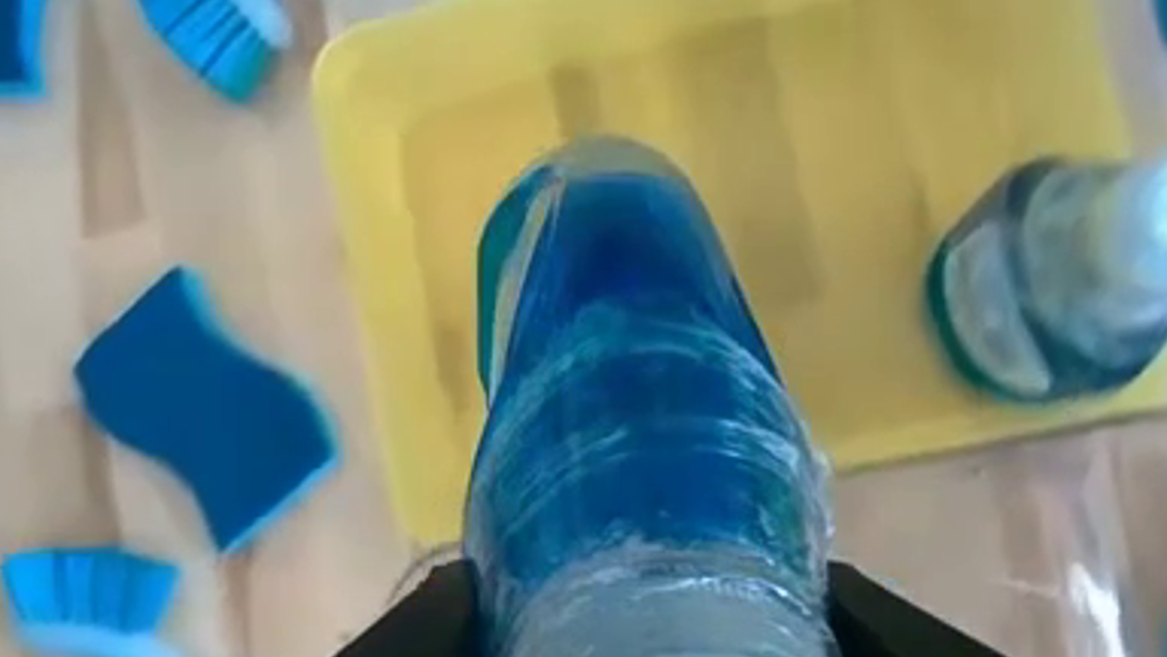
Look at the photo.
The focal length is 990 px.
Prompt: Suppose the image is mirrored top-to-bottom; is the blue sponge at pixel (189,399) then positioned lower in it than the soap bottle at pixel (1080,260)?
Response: no

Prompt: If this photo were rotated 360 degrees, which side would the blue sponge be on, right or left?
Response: left

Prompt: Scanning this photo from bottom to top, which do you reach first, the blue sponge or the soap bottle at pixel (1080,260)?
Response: the blue sponge

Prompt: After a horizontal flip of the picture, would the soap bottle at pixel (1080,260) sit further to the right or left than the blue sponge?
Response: left

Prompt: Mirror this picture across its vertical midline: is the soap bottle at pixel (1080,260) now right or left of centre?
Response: left

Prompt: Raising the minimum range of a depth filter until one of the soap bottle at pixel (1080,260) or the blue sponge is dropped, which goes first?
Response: the soap bottle

